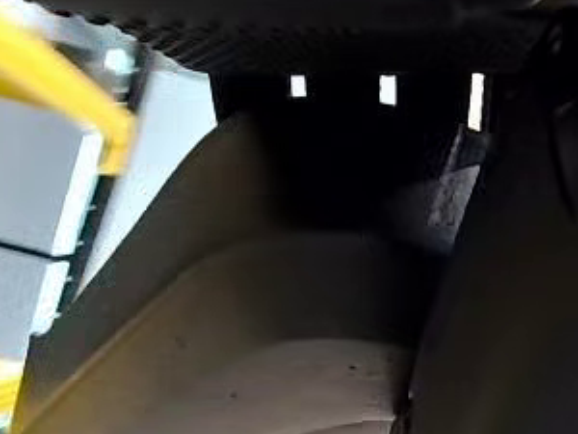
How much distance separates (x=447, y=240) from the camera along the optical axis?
3.49 inches

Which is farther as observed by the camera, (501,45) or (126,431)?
(126,431)

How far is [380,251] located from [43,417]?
0.263 ft

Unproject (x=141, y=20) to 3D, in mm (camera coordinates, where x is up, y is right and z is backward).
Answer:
(21, -16, -66)

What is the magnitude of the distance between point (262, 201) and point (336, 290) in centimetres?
1.8

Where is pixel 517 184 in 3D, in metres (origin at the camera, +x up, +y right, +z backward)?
(0.004, 0.026, -0.062)

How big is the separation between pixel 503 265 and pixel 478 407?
0.80 inches

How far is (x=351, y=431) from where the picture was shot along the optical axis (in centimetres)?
11.3

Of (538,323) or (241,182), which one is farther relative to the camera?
(241,182)

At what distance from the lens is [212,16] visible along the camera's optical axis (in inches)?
2.45

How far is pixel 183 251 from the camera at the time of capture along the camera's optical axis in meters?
0.100

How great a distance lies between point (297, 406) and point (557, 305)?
56mm

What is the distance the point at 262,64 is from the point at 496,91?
3.5 cm

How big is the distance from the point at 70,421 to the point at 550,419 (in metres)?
0.092

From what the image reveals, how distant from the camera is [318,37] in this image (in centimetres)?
7.4

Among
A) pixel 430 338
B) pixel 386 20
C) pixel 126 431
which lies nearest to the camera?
pixel 386 20

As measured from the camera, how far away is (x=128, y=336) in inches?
4.20

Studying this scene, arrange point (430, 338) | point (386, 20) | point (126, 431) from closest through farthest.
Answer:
point (386, 20) < point (430, 338) < point (126, 431)

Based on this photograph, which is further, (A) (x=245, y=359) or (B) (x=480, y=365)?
(A) (x=245, y=359)

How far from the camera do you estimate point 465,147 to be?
0.098m

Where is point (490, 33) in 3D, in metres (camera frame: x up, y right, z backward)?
(0.023, 0.025, -0.070)

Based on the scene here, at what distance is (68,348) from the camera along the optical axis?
0.403ft

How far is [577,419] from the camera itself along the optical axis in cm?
6.6
